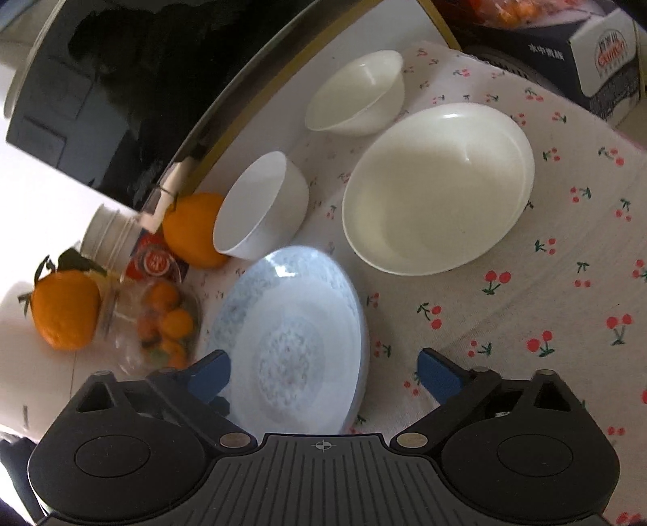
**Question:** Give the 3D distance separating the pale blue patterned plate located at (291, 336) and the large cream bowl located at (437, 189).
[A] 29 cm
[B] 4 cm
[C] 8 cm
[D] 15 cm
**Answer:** [D] 15 cm

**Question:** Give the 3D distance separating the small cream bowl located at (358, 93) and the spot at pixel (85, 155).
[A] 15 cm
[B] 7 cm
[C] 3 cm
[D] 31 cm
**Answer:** [D] 31 cm

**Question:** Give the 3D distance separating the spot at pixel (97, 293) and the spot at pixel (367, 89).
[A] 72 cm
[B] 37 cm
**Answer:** [B] 37 cm

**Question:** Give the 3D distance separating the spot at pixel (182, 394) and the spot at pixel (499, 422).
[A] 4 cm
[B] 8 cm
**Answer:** [B] 8 cm

